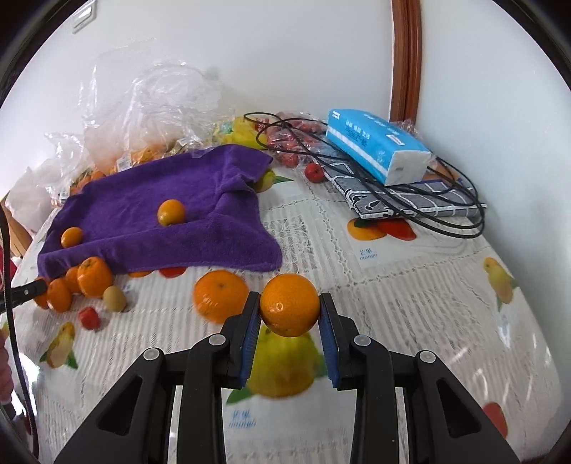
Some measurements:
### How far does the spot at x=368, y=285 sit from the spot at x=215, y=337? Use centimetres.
13.5 centimetres

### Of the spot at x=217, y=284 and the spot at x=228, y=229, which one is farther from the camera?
the spot at x=228, y=229

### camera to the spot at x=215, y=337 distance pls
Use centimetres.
7.6 centimetres

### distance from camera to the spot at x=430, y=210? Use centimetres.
22.5 centimetres

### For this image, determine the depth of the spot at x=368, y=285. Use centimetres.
17.2 centimetres

